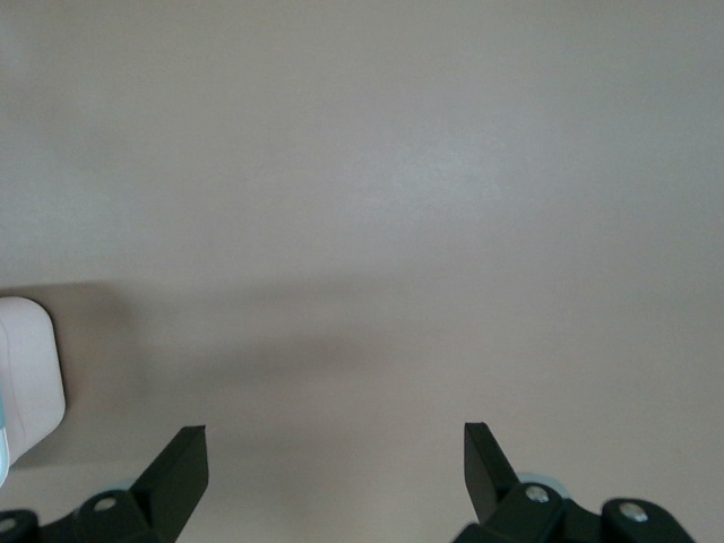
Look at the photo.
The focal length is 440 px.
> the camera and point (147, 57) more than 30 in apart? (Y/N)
N
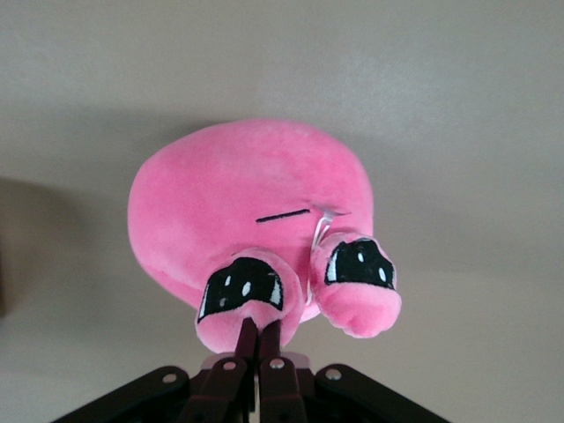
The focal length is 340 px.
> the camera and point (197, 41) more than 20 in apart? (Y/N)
N
